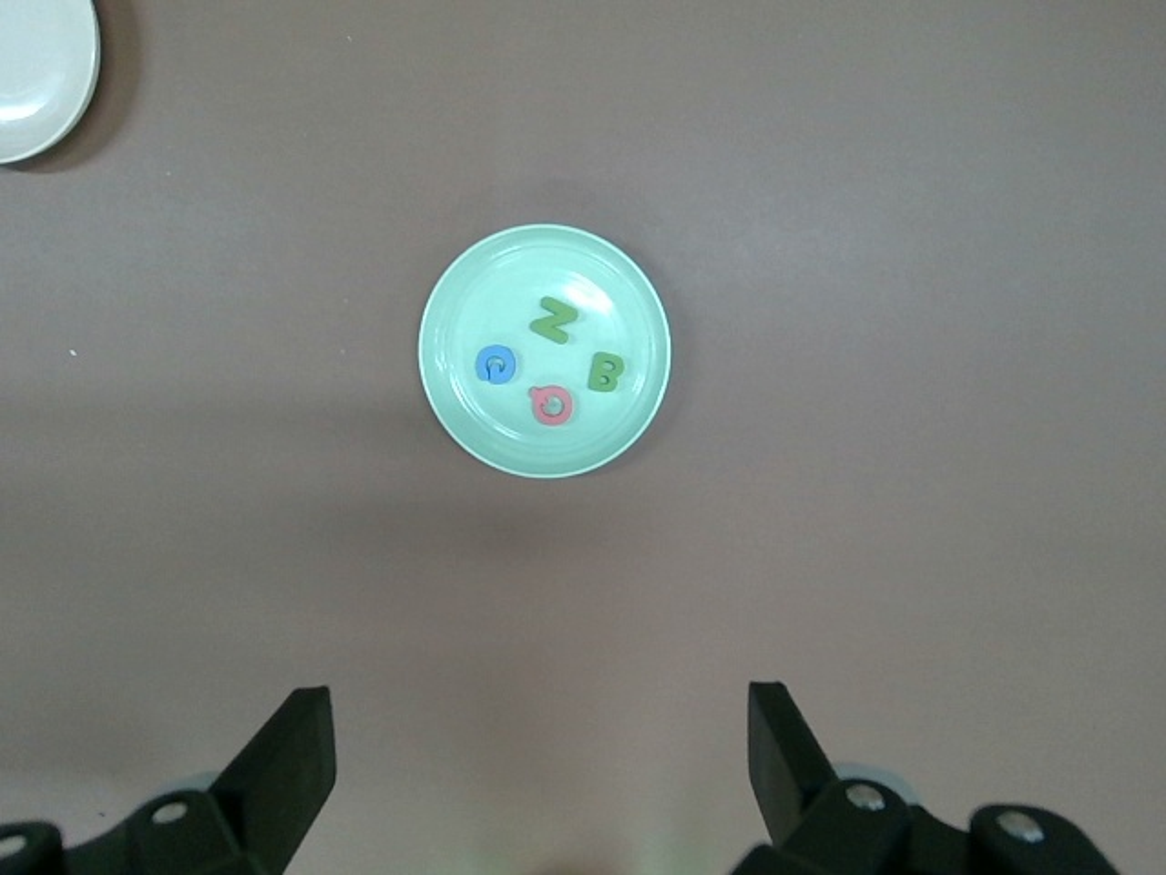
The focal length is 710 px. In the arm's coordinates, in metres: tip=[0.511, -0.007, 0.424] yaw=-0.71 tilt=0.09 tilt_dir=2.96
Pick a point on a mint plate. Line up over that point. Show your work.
Mint plate: at (480, 423)
Where the gripper would land: (609, 430)
Gap right in the image ~ -0.105 m
Gap up in the image ~ 0.006 m
Image right, in the arm's axes = (cos(yaw), sin(yaw)) = (cos(-0.71), sin(-0.71)) = (0.758, -0.652)
Image up, in the arm's axes = (-sin(yaw), cos(yaw)) = (0.652, 0.758)
Move = gap right * image right + gap up * image up = -0.105 * (0.758, -0.652) + 0.006 * (0.652, 0.758) = (-0.076, 0.073) m
Target = tip + move = (0.511, -0.007) + (-0.076, 0.073) = (0.435, 0.066) m
Distance to move = sqrt((-0.076)**2 + 0.073**2) = 0.105 m
Lined up already (within 0.02 m)? 0.105 >= 0.02, so no
